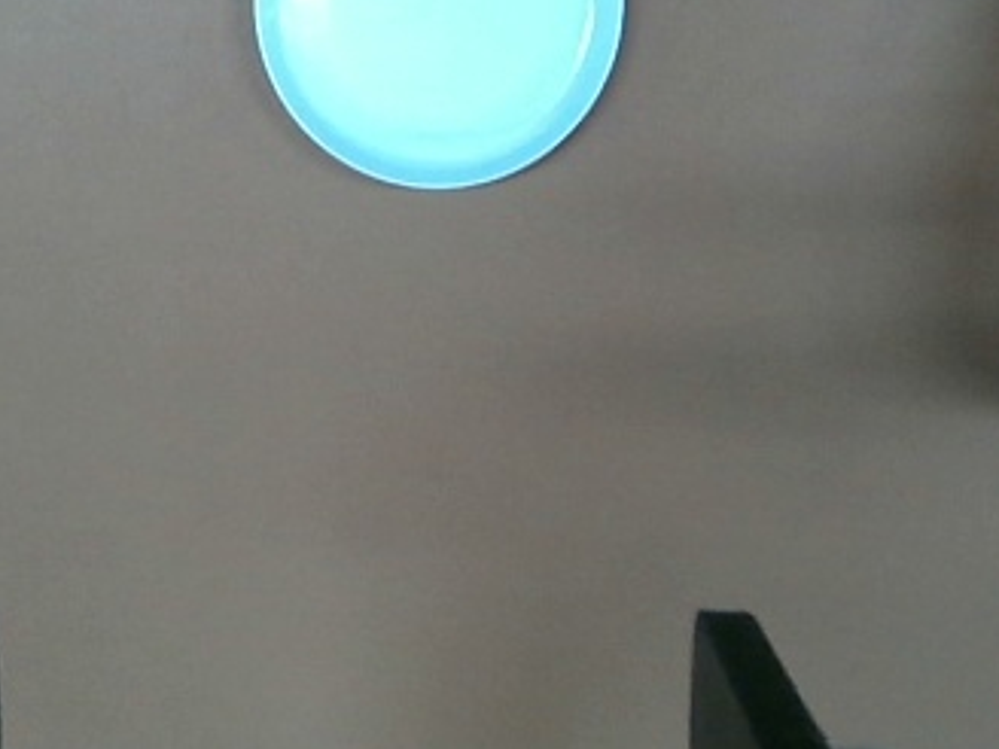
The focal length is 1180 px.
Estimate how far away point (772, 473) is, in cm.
64.3
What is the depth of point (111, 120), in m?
0.621
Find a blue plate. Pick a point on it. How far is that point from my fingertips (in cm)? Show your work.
Where the fingertips would meet: pixel (343, 678), depth ≈ 16.4 cm
Blue plate: pixel (440, 4), depth ≈ 60.1 cm
Forward = object depth − fingertip depth = 60.1 − 16.4 = 43.7 cm
Right of the fingertips ≈ 2.2 cm
Down from the fingertips ≈ -17.8 cm
Total distance = √(forward² + right² + down²) = √(43.7² + 2.2² + (-17.8)²) = 47.2 cm
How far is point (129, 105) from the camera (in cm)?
62.0
